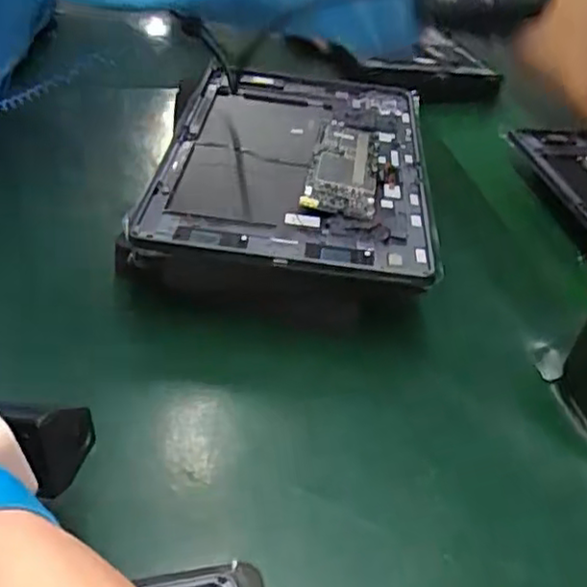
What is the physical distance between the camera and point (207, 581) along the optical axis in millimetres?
250

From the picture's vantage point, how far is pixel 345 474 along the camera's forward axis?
32.1 centimetres

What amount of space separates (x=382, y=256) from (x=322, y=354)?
6.4 cm

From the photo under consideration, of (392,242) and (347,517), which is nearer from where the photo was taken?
(347,517)

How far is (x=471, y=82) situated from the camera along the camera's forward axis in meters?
0.697

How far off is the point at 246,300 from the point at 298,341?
0.037m

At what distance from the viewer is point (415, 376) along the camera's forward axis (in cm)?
36.8

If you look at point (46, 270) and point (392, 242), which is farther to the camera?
point (46, 270)

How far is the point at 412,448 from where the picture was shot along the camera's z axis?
33.3 cm

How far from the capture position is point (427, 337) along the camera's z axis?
0.386m

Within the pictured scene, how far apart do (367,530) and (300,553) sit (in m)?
0.032

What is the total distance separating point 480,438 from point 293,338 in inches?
4.39

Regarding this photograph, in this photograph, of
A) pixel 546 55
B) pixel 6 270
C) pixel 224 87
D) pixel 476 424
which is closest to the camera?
pixel 476 424

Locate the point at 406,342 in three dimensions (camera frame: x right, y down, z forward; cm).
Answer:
(6.3, 2.7, 38.0)

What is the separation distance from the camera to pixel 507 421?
0.359 metres

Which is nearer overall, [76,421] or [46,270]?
[76,421]

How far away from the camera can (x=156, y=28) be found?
872 millimetres

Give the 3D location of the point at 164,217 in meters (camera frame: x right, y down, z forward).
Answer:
(-0.072, -0.043, 0.381)

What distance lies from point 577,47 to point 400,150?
13.5 centimetres

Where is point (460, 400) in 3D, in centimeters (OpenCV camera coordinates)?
(8.9, 5.7, 36.4)

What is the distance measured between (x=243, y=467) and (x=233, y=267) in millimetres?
105

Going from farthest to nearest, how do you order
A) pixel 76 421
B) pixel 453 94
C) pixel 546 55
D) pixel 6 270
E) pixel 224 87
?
pixel 453 94 > pixel 224 87 > pixel 6 270 > pixel 546 55 > pixel 76 421

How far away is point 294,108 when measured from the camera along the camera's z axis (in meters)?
0.515
